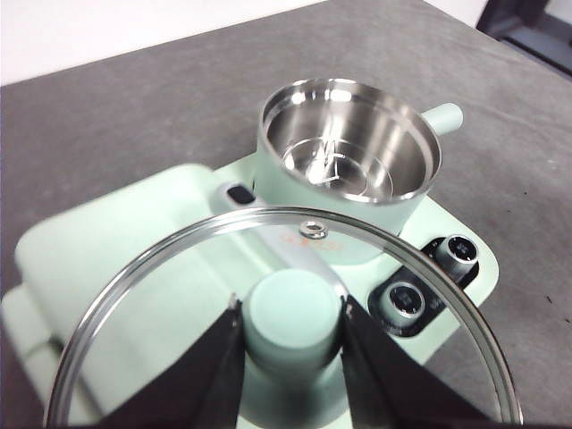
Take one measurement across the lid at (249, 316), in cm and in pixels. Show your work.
True size ≈ 15.1 cm
Edges: (84, 316), (481, 318)
Size in the image = √((481 − 84)² + (318 − 316)²) = 397 px
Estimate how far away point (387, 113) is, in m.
0.39
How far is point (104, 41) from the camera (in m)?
0.58
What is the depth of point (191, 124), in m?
0.53
